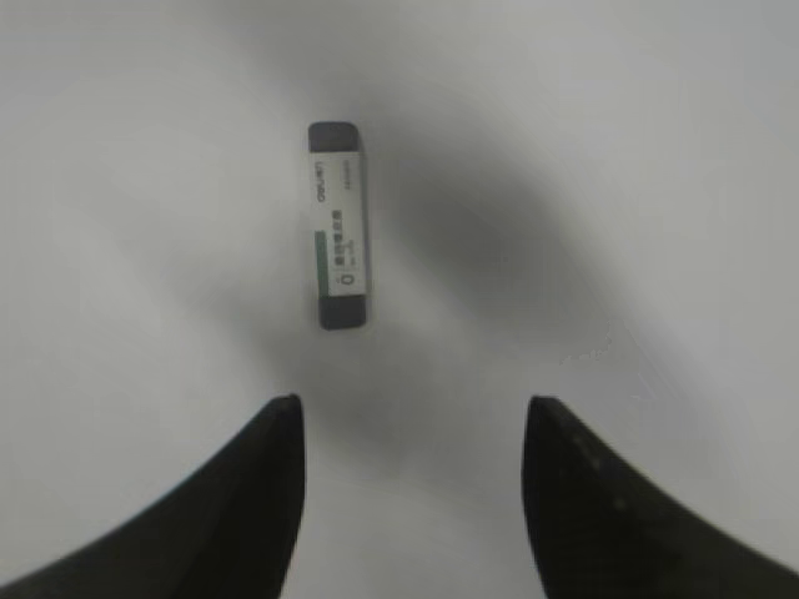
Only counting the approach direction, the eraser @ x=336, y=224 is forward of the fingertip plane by 9.5 centimeters.
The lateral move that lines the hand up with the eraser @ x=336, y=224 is 2.6 centimeters to the left.
